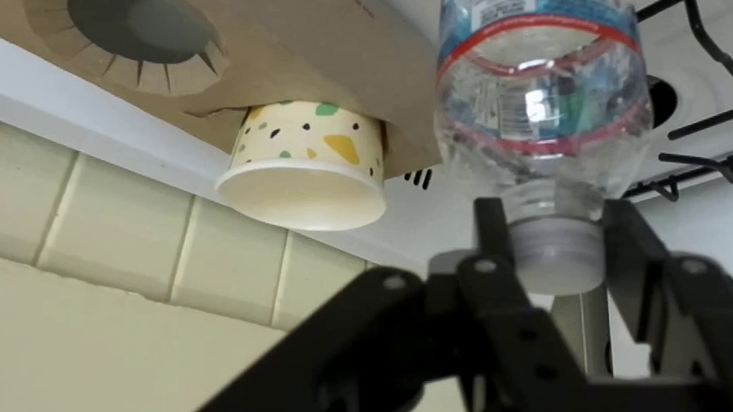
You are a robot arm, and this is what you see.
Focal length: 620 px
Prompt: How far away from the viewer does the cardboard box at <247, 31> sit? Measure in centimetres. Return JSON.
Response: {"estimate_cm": 27}

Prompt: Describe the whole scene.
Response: A dark gripper holds a clear plastic bottle with a white cap and a blue and red label. Nearby, a paper cup with colorful speckles sits in a hole in a piece of brown cardboard, which has another round hole. Pale tiles and a white surface with black metal bars are also visible.

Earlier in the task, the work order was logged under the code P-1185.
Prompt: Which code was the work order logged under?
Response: The work order was logged under P-1185.

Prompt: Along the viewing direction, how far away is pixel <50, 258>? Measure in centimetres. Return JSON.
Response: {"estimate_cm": 42}

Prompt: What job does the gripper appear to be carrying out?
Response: Moving a plastic bottle

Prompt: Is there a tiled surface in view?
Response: Yes, there are pale tiles on the left side.

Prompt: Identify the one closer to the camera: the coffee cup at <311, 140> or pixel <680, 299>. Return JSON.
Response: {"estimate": "pixel <680, 299>"}

